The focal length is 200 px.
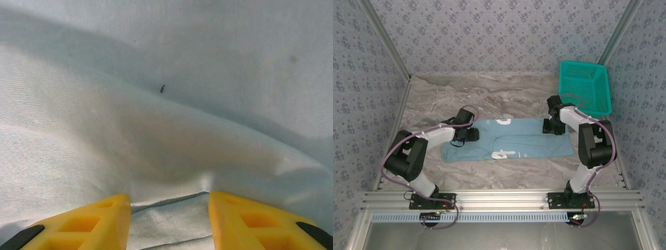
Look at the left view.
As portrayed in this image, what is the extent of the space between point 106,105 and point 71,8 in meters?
0.04

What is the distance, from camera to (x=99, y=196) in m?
0.10

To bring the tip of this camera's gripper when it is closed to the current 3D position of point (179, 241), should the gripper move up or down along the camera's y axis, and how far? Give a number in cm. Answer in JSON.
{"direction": "down", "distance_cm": 3.0}

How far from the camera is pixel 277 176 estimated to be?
9.8 centimetres

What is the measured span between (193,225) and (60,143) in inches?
3.15

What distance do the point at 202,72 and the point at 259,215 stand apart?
0.190ft

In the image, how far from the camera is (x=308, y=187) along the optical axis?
99mm

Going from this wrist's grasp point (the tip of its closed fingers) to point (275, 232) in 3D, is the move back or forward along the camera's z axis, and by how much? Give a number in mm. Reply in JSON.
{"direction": "back", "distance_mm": 35}

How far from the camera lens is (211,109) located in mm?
88

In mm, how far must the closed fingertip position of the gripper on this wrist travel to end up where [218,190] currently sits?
25

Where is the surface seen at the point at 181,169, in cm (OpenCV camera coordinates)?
(0.7, 2.1, 9.8)

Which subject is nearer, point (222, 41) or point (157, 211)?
point (222, 41)

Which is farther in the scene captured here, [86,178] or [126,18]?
[86,178]

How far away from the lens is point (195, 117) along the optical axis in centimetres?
9.0

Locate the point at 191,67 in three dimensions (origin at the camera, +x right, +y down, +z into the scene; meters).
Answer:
(0.010, -0.024, 0.083)

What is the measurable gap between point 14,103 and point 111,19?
5.7 cm

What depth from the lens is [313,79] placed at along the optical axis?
0.275 ft

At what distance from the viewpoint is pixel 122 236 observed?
0.264 feet

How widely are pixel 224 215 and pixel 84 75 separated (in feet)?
0.25

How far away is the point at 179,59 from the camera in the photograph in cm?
8.2

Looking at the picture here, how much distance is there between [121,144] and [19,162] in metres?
0.05

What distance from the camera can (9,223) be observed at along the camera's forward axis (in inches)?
4.33

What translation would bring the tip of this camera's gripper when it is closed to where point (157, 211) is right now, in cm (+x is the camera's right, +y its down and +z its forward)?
(-0.6, 1.0, 1.3)

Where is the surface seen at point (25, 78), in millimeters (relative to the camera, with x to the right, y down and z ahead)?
(-60, -20, 85)
